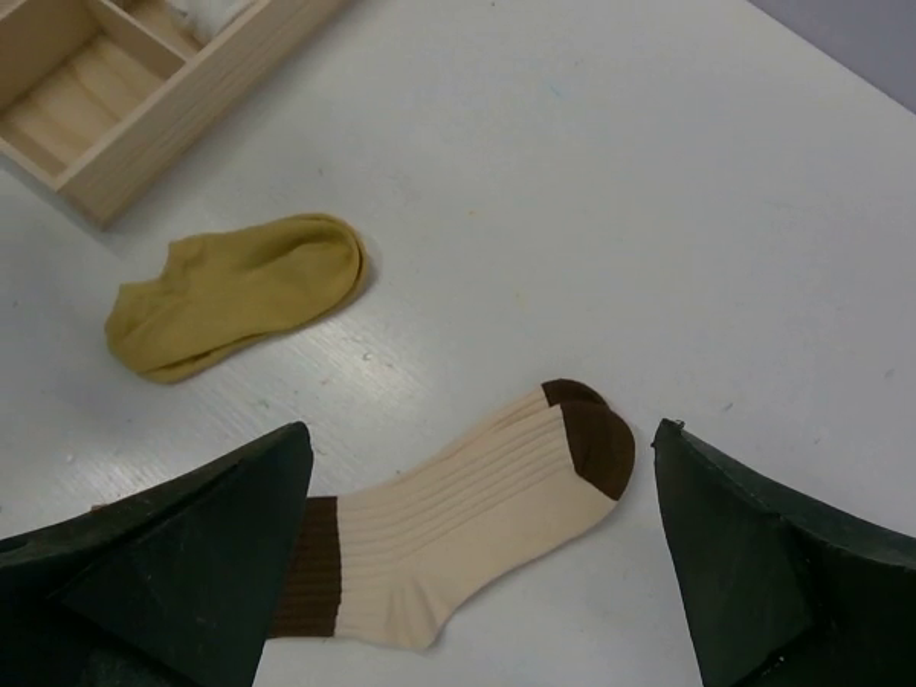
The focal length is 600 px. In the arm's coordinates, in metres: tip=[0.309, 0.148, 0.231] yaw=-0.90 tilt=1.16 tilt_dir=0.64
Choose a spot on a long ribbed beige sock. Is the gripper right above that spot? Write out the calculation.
Long ribbed beige sock: at (391, 556)
Spot straight below the gripper: (470, 496)
Gap right in the image ~ -0.046 m
Gap up in the image ~ -0.035 m
Image right, in the arm's axes = (cos(yaw), sin(yaw)) = (cos(-0.90), sin(-0.90)) = (0.622, -0.783)
Image up, in the arm's axes = (-sin(yaw), cos(yaw)) = (0.783, 0.622)
Move = gap right * image right + gap up * image up = -0.046 * (0.622, -0.783) + (-0.035) * (0.783, 0.622) = (-0.056, 0.014) m
Goal = tip + move = (0.309, 0.148) + (-0.056, 0.014) = (0.253, 0.162) m
Length of the move = sqrt((-0.056)**2 + 0.014**2) = 0.058 m
Lined up (within 0.02 m)? 0.058 >= 0.02, so no
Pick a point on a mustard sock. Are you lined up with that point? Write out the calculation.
Mustard sock: at (232, 289)
Spot straight below the gripper: (470, 496)
Gap right in the image ~ -0.150 m
Gap up in the image ~ 0.123 m
Image right, in the arm's axes = (cos(yaw), sin(yaw)) = (cos(-0.90), sin(-0.90)) = (0.622, -0.783)
Image up, in the arm's axes = (-sin(yaw), cos(yaw)) = (0.783, 0.622)
Move = gap right * image right + gap up * image up = -0.150 * (0.622, -0.783) + 0.123 * (0.783, 0.622) = (0.003, 0.194) m
Goal = tip + move = (0.309, 0.148) + (0.003, 0.194) = (0.312, 0.342) m
Length of the move = sqrt(0.003**2 + 0.194**2) = 0.194 m
Lined up (within 0.02 m)? 0.194 >= 0.02, so no
